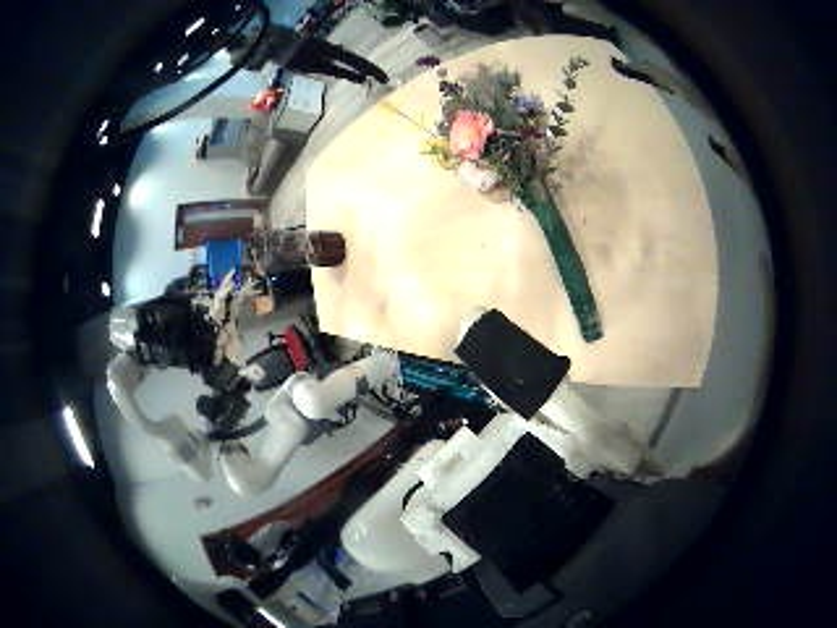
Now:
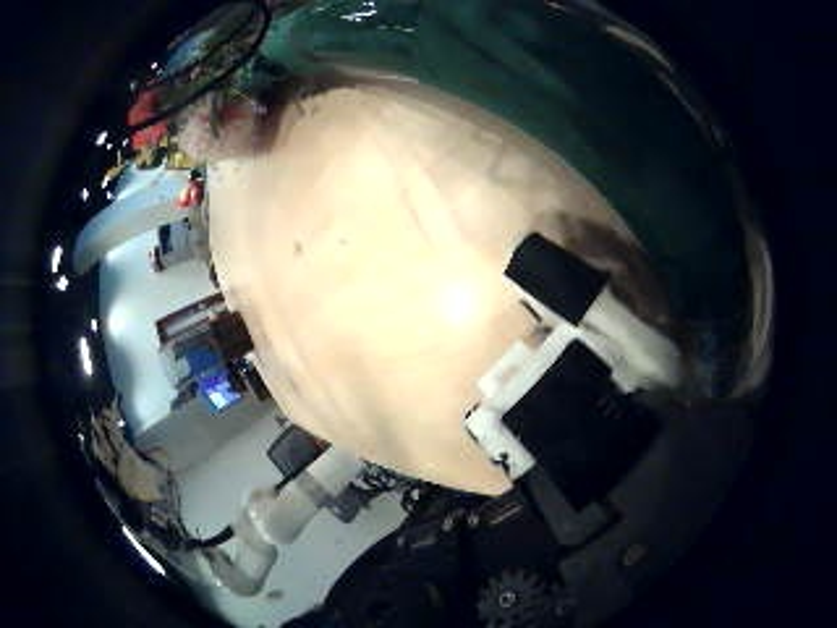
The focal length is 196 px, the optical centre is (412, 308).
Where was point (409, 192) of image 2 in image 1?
[535, 261]
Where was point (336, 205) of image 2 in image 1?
[512, 247]
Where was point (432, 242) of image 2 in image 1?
[534, 274]
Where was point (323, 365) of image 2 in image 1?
[454, 292]
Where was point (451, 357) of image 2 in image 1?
[524, 302]
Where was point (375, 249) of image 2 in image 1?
[518, 267]
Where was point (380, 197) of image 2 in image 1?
[527, 257]
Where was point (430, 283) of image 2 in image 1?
[528, 283]
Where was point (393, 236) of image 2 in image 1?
[525, 268]
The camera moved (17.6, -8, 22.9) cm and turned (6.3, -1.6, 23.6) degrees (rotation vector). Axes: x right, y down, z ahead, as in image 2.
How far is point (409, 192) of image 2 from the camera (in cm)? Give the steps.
In image 1: (535, 261)
Lens distortion: too large to triangulate
Estimated depth ≈ 7.2 cm
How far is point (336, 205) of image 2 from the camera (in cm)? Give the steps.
In image 1: (512, 247)
Lens distortion: too large to triangulate
Estimated depth ≈ 9.6 cm
